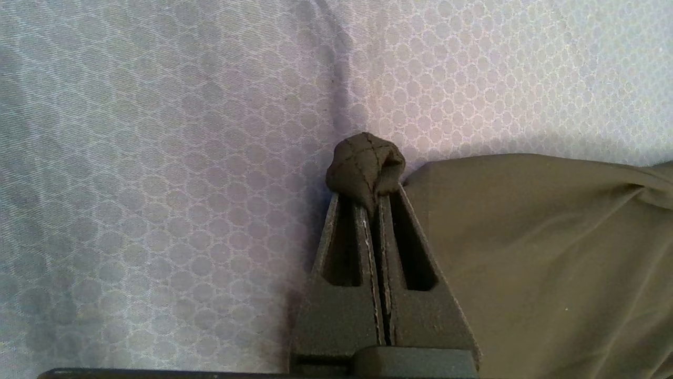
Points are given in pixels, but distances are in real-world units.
Pixel 655,237 lies at a distance from pixel 630,353 of about 3 in.
Pixel 69,174 is at a depth of 4 in.
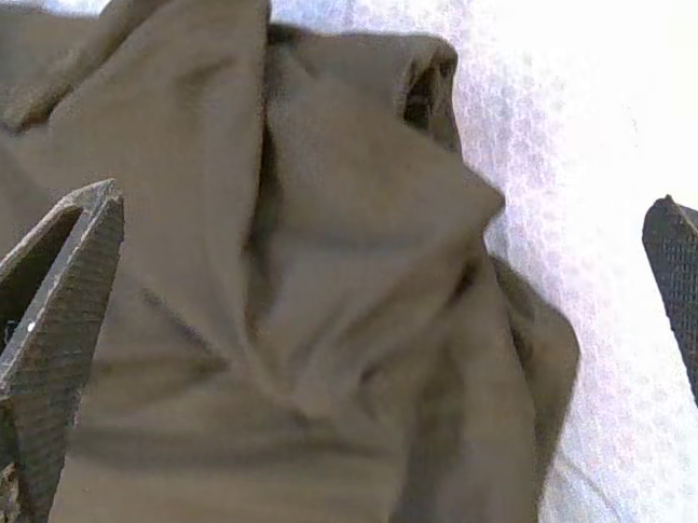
Pixel 138,125 lies at a distance from pixel 358,388 of about 5 in.
Pixel 428,485 is at a depth of 10 in.
